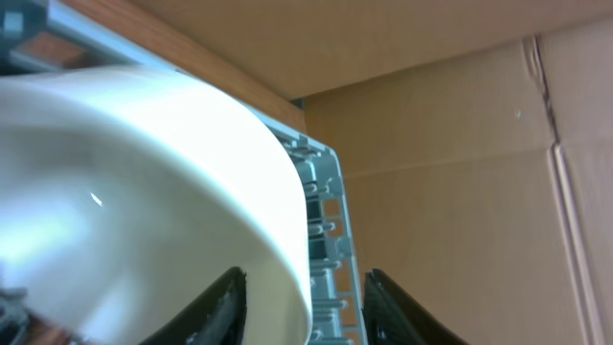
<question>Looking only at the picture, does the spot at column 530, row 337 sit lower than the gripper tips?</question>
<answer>yes</answer>
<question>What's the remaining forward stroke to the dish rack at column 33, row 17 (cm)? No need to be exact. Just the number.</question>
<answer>7</answer>
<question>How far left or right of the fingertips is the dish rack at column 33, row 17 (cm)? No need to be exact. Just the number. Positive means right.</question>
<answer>-11</answer>
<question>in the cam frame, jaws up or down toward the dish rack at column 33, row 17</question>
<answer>up</answer>
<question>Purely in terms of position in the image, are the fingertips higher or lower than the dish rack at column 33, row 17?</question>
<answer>lower</answer>
